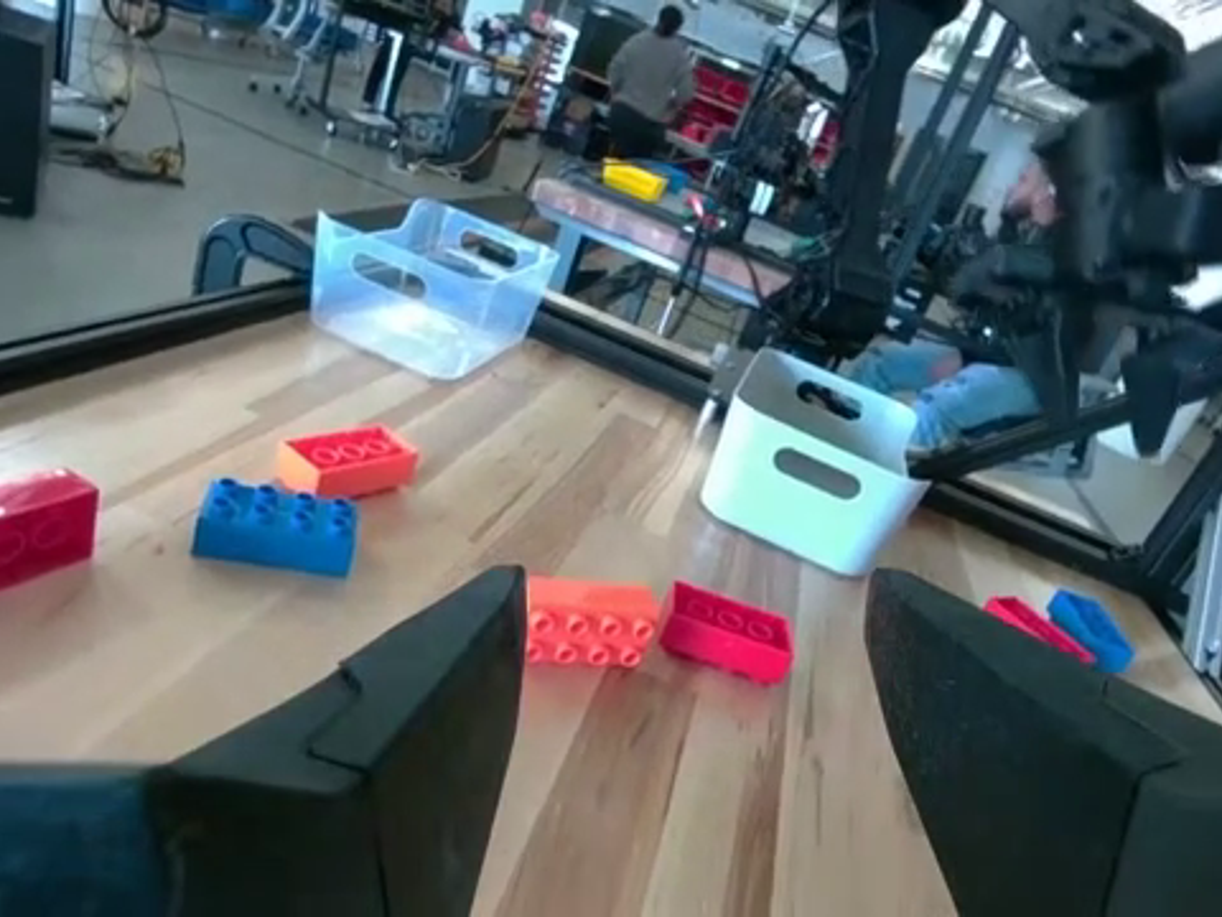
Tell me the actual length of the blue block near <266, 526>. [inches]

about 2.5in

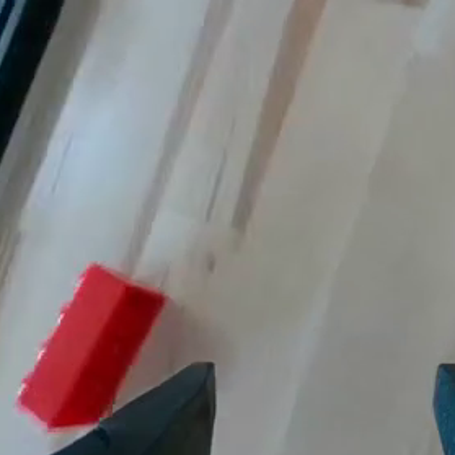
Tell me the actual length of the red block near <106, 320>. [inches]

about 2.4in

